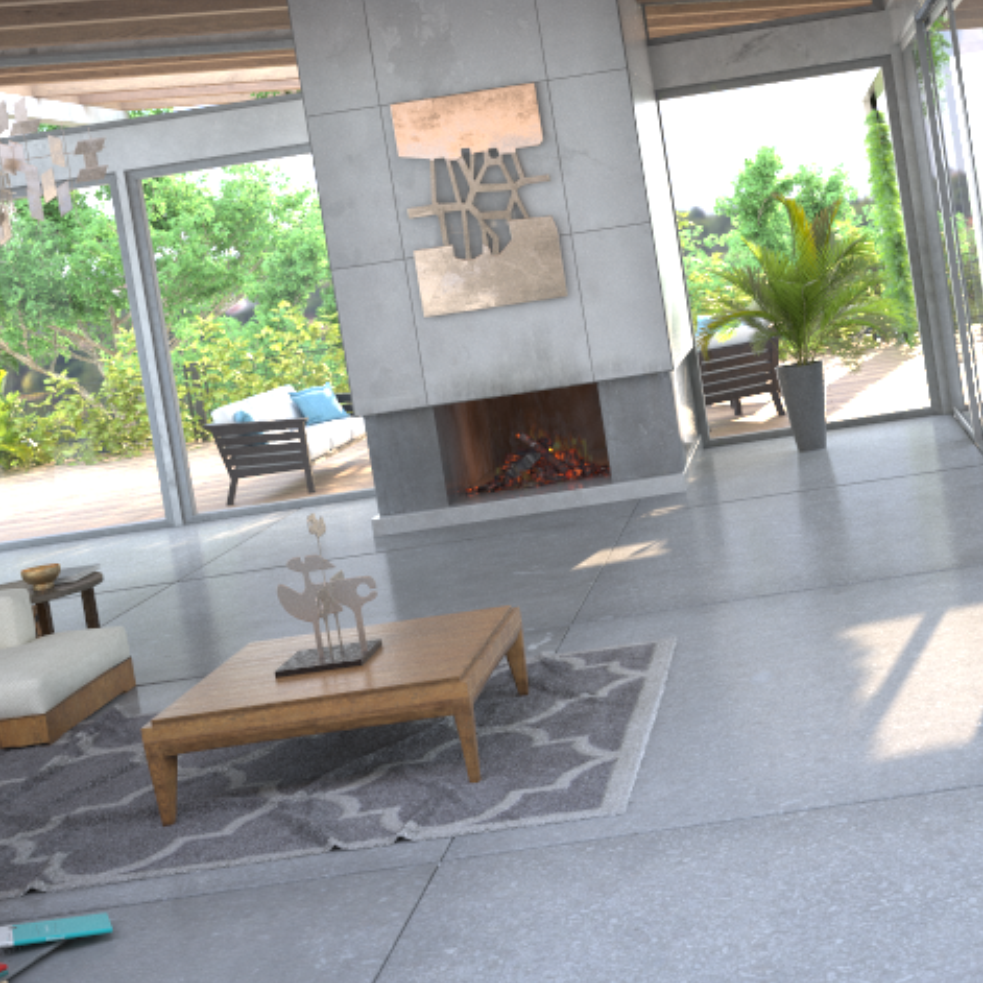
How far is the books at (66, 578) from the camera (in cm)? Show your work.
Opposite edges: (22, 578), (101, 571)
Real size ~ 37.5 cm
Size in pixels = sqrt((101 - 22)**2 + (578 - 571)**2) = 79 px
Focal length ~ 1850 px
Distance = focal length * real size / size in pixels = 1850 * 37.5 / 79 = 878.2 cm
